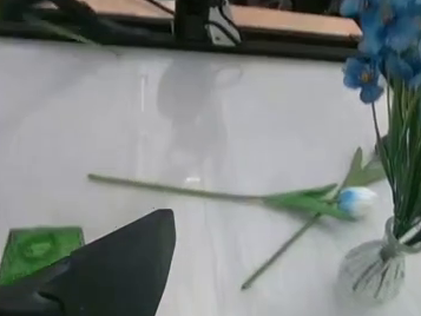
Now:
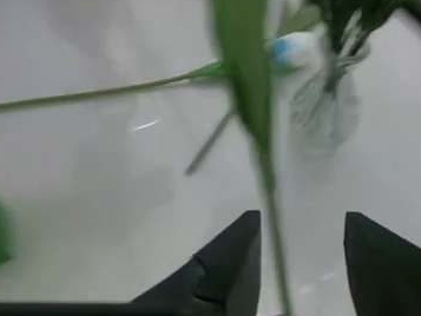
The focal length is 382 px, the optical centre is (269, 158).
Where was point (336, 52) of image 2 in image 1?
[397, 237]
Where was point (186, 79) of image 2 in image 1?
[261, 200]
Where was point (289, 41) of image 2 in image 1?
[355, 194]
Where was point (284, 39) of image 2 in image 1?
[351, 190]
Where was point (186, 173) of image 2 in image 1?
[241, 289]
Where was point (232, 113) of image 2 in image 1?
[291, 244]
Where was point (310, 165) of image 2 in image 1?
[347, 315]
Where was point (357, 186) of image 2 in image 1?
out of view
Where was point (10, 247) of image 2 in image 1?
hidden
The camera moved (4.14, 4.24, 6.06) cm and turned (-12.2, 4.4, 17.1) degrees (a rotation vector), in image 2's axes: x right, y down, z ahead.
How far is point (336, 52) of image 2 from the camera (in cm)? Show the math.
Match in image 1: (397, 237)
Lens distortion: small
With the camera's turn undone = (397, 237) rotated by (12.2, -4.4, -17.1) degrees = (369, 120)
Disparity in y = 120 - 52 = 68 px
Pixels from centre = 120 - 158 = -38 px
Depth = (focal length × move down - pixels from centre × move ahead) / disparity = (382 × 4.24 - (-38) × 6.06) / 68 = (1619.68 - (-230.28)) / 68 = 1849.96 / 68 = 27.2 cm
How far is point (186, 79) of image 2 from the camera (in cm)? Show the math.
Match in image 1: (261, 200)
Lens distortion: small
With the camera's turn undone = (261, 200) rotated by (12.2, -4.4, -17.1) degrees = (233, 124)
Disparity in x = 233 - 186 = 47 px
Pixels from centre = 233 - 269 = -36 px
Depth = (focal length × move right - pixels from centre × move ahead) / disparity = (382 × 4.14 - (-36) × 6.06) / 47 = (1581.48 - (-218.16)) / 47 = 1799.64 / 47 = 38.3 cm
